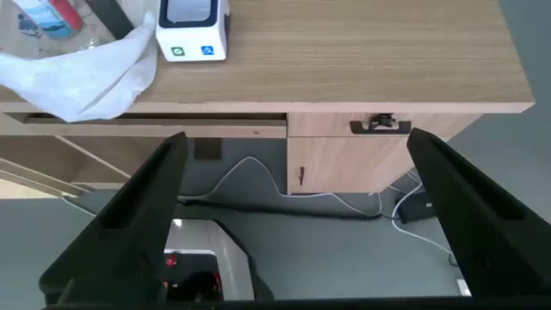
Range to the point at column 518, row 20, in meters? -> 1.369
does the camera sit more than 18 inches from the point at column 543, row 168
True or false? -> True
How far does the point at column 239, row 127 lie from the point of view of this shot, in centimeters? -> 49.9
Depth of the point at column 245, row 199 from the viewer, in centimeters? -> 104.3
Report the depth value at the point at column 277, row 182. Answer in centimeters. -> 106.5
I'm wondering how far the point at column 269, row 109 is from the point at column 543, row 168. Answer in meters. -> 1.291
